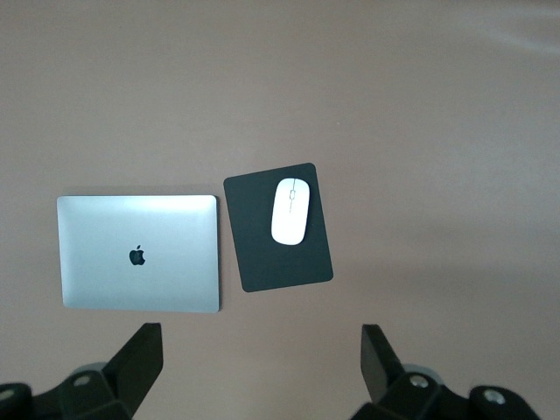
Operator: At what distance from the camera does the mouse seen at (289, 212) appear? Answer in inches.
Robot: about 22.6 inches
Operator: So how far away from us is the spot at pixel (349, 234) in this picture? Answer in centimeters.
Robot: about 58.7 centimeters
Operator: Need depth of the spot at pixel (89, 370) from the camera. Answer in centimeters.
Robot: about 11.6 centimeters
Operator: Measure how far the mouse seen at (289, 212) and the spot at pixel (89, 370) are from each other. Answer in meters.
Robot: about 0.469 meters
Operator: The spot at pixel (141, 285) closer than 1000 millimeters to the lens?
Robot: yes
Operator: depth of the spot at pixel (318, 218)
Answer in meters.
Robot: about 0.589 meters
